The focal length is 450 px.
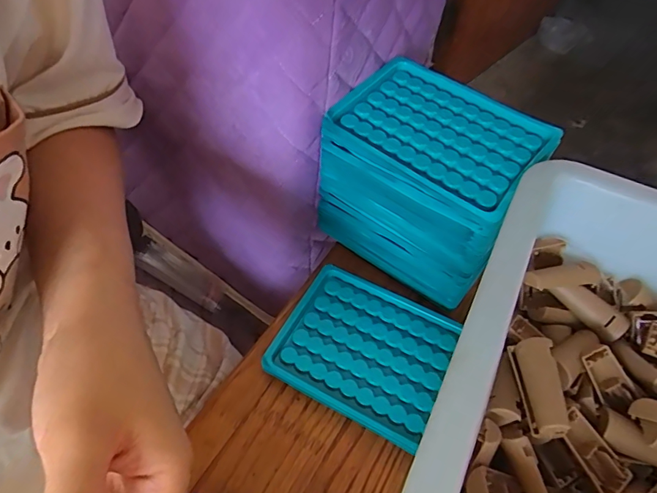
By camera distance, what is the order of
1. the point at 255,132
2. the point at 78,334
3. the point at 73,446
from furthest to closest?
the point at 255,132
the point at 78,334
the point at 73,446

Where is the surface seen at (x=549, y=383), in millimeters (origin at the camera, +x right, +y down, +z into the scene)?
(118, 73, 241)

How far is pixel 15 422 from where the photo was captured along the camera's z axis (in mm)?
238

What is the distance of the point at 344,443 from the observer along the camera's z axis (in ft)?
0.940

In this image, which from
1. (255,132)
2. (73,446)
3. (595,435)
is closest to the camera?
(73,446)

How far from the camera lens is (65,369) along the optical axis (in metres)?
0.170

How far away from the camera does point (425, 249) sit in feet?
1.025

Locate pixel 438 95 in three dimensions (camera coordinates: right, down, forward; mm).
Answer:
(77, -106, 317)

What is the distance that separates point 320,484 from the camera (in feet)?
0.892

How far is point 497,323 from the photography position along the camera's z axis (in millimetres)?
206

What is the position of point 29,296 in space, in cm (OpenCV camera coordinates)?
(-17.6, 3.0, 26.6)

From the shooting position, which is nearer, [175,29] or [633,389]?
[633,389]

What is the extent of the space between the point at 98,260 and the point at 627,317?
0.293 m

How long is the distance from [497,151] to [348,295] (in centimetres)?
14.3

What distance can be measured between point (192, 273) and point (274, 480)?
25.4cm

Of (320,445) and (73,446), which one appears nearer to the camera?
(73,446)

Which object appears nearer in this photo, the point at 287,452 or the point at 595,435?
the point at 595,435

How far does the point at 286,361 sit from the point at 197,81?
0.673 ft

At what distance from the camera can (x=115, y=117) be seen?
29.8cm

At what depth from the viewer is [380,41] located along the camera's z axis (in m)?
0.311

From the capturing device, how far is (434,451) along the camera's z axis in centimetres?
17.9

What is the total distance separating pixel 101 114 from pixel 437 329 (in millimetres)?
267

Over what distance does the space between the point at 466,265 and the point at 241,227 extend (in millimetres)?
191
